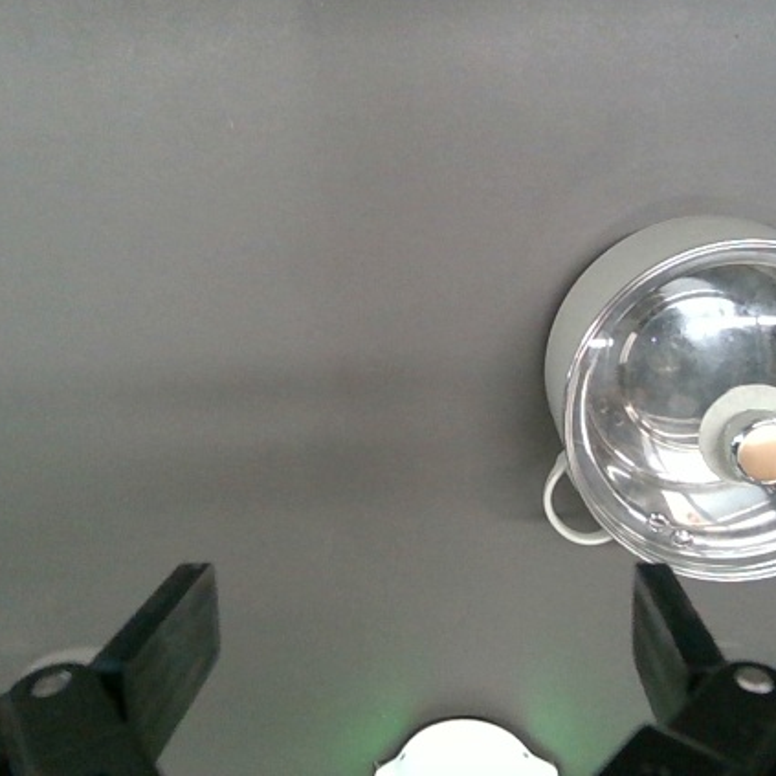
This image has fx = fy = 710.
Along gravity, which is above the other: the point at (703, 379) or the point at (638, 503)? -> The point at (638, 503) is higher.
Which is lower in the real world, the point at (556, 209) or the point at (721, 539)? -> The point at (556, 209) is lower.
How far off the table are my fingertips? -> The tips are 17.9 in up.
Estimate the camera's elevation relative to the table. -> The camera is at 23.5 in.
